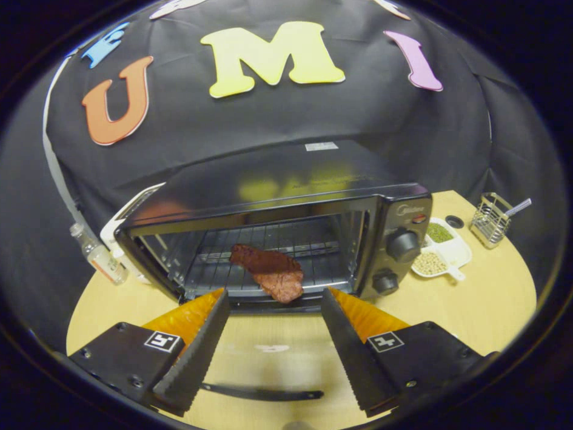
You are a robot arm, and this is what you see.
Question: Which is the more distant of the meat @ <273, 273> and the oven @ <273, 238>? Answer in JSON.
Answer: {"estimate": "oven"}

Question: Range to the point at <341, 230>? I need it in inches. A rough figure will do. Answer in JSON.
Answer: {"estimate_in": 11}

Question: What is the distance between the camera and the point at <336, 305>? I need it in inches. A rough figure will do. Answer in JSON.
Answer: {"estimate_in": 5}

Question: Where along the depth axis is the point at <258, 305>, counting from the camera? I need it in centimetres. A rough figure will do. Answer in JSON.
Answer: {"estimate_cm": 24}

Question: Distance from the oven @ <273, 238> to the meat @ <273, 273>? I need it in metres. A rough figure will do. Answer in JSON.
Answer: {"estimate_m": 0.11}

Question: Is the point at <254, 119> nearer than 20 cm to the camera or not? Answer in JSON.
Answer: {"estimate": false}

